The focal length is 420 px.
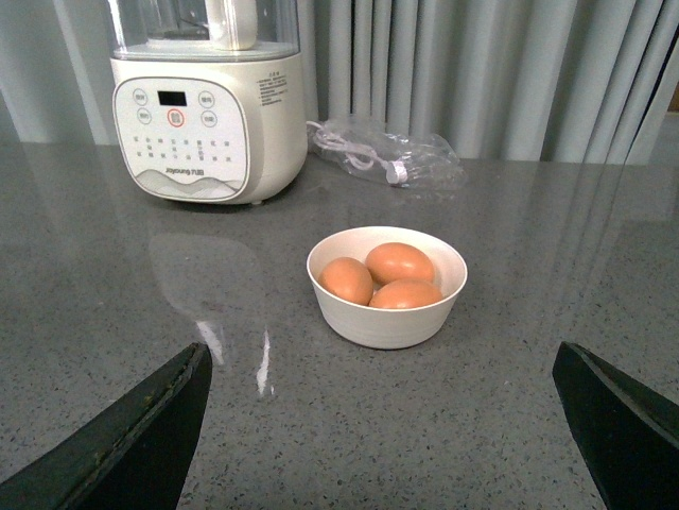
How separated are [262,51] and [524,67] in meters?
0.42

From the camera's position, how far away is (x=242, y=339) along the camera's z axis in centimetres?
31.2

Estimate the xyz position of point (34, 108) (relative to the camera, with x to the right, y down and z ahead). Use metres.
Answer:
(-0.567, -0.280, 0.775)

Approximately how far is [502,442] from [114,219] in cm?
46.2

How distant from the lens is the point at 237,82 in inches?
16.61

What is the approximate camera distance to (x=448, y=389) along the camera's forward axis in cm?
27.2

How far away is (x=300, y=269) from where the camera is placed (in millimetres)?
397

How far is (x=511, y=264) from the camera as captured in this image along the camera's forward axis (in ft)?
1.34

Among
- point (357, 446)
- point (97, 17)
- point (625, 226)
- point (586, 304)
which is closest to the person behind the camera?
point (357, 446)

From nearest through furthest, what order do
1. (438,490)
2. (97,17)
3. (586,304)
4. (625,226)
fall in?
(438,490)
(586,304)
(625,226)
(97,17)

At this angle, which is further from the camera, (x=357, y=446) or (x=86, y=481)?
(x=357, y=446)

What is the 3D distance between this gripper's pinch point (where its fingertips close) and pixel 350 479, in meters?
0.15

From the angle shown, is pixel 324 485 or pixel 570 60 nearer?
pixel 324 485

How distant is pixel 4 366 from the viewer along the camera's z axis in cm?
28.6

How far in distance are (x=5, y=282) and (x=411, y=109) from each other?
57.8 centimetres

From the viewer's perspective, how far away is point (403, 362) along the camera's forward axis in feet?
0.96

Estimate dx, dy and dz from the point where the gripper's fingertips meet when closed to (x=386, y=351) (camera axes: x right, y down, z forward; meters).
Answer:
(0.025, 0.042, 0.202)

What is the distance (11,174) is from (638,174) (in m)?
0.95

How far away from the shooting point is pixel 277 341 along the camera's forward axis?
0.31 meters

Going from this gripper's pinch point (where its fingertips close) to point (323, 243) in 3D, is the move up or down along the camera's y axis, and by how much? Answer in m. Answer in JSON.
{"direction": "up", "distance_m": 0.036}

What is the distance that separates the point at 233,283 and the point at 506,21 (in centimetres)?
54.7

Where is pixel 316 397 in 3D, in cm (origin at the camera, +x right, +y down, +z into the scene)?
(-1.5, 8.6, 26.5)

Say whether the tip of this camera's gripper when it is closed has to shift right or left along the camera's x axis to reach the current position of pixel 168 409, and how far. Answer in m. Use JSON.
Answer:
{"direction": "left", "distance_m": 0.041}

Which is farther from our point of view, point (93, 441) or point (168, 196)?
point (168, 196)

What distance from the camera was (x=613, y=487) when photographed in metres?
0.08

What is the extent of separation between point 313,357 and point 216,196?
10.10 inches

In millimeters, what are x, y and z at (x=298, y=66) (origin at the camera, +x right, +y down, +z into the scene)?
(-51, -234, 508)
